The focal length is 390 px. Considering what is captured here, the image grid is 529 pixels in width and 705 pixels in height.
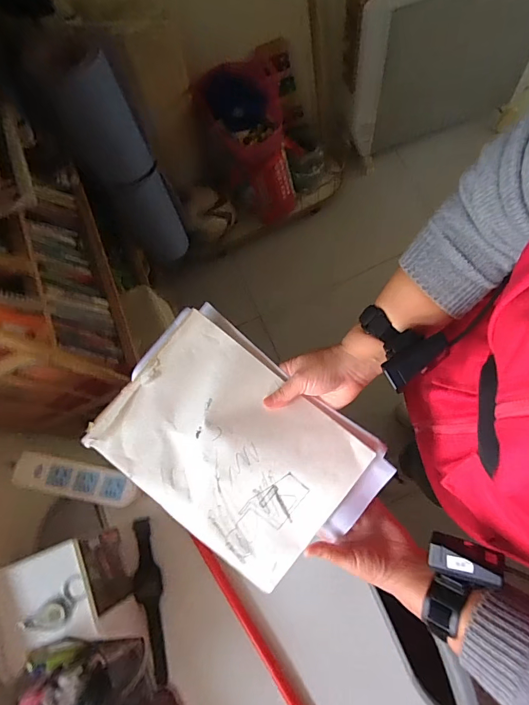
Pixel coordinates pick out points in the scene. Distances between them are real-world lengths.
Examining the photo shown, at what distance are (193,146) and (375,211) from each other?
747 millimetres

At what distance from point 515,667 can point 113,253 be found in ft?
4.22

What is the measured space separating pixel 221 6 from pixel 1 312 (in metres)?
1.05

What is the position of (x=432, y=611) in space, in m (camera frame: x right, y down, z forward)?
(0.166, 0.254, 0.353)

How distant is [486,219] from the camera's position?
12.32 inches

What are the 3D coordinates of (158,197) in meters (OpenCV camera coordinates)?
(-0.286, -0.447, 1.233)

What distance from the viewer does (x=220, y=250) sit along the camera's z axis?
4.915ft

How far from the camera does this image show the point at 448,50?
1207 mm

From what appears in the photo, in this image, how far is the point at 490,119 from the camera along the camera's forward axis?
1.48 meters

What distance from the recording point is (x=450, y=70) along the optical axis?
4.182 feet

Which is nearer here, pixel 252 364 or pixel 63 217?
pixel 252 364

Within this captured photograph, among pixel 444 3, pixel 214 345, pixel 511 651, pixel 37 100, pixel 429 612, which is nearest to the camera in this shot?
pixel 511 651

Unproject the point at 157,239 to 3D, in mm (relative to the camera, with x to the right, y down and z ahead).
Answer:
(-312, -352, 1329)

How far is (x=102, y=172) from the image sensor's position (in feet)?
3.66

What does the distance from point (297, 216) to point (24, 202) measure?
1.00 m

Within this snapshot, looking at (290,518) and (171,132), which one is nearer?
(290,518)

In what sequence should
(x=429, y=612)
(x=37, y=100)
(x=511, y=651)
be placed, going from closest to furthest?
(x=511, y=651) < (x=429, y=612) < (x=37, y=100)

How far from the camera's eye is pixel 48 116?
987 millimetres

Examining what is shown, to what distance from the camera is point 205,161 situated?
1.26 m

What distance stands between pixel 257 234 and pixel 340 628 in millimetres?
1261

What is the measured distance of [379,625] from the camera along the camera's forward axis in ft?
1.93

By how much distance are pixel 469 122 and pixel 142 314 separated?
1.44 meters

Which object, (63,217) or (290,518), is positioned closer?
(290,518)
